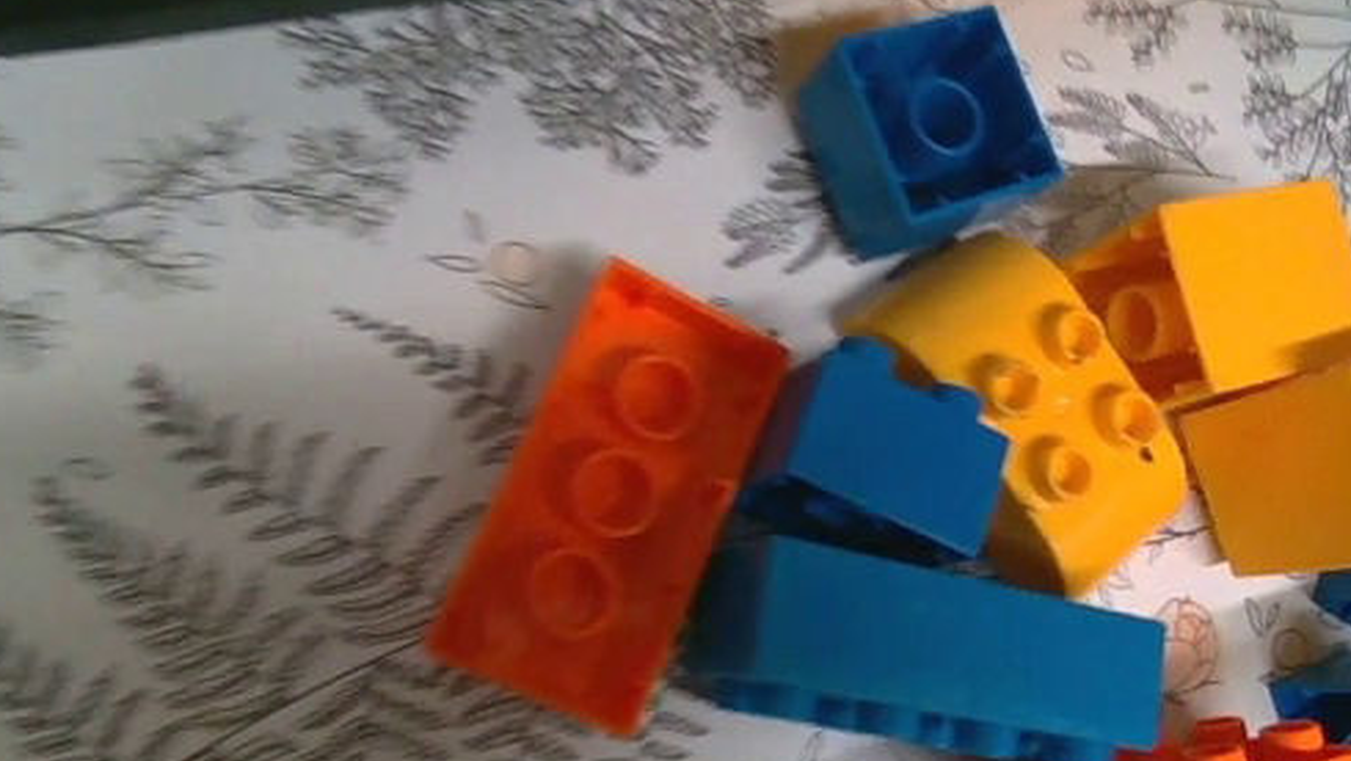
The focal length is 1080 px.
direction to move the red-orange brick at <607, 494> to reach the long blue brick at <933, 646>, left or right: right
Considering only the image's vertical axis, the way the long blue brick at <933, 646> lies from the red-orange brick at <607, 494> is down.
